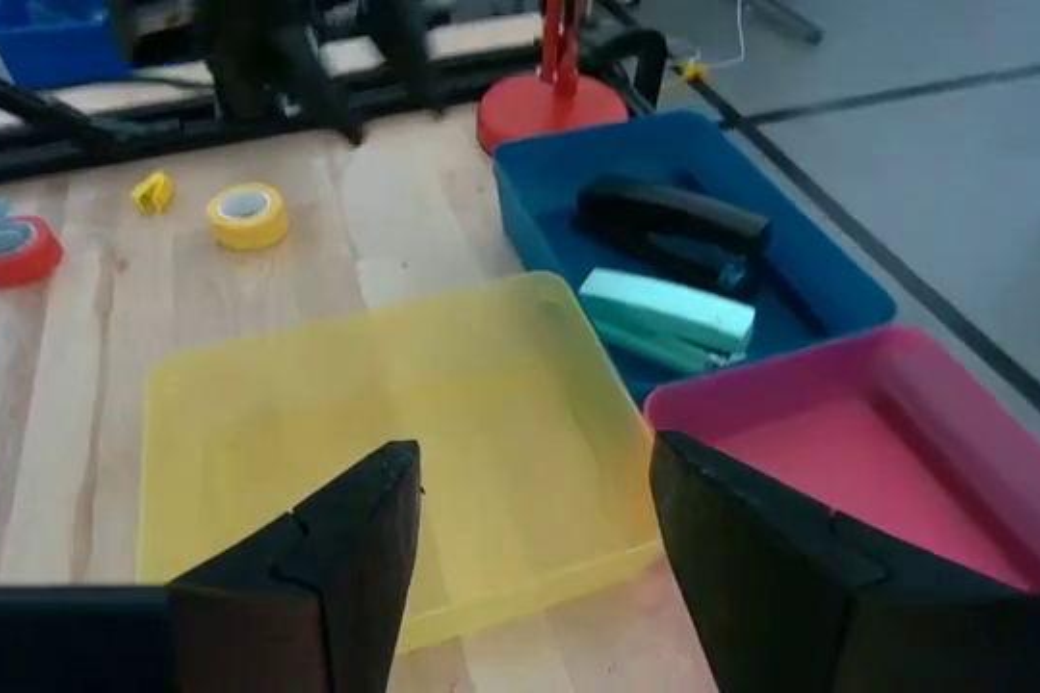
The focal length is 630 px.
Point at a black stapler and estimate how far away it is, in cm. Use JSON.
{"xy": [696, 237], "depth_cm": 44.8}
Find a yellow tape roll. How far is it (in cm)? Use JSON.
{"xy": [247, 210], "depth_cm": 51.5}
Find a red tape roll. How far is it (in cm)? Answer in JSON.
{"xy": [12, 268], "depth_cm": 47.9}
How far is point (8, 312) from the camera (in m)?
0.47
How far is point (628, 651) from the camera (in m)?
0.31
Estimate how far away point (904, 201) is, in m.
1.90
